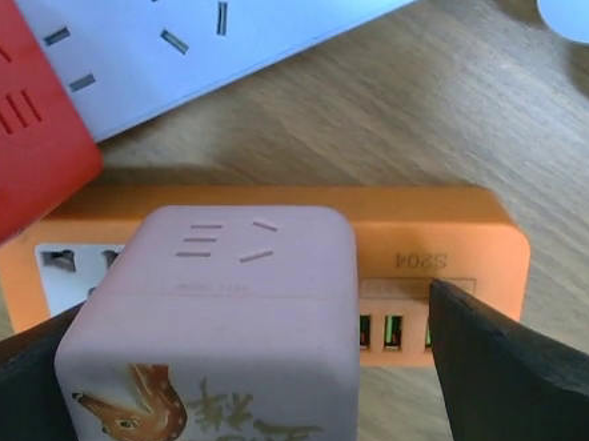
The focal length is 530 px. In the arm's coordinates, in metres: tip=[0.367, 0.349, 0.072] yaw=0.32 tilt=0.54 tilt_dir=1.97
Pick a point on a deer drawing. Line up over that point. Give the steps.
Deer drawing: pixel (149, 429)
Going straight down, the gripper lands at: (279, 295)
Gap right in the picture: about -0.021 m
Gap up in the picture: about -0.002 m
Picture right, in the arm's axes = (cos(yaw), sin(yaw)) = (cos(0.32), sin(0.32)) = (0.949, 0.315)
Picture up, in the arm's axes = (-sin(yaw), cos(yaw)) = (-0.315, 0.949)
Move = gap right * picture right + gap up * picture up = -0.021 * (0.949, 0.315) + (-0.002) * (-0.315, 0.949) = (-0.019, -0.009) m
Target = tip + move = (0.367, 0.349) + (-0.019, -0.009) = (0.348, 0.340) m
Length of the move = sqrt((-0.019)^2 + (-0.009)^2) = 0.021 m
Lined up before the move (within 0.02 m)? 0.021 >= 0.02, so no
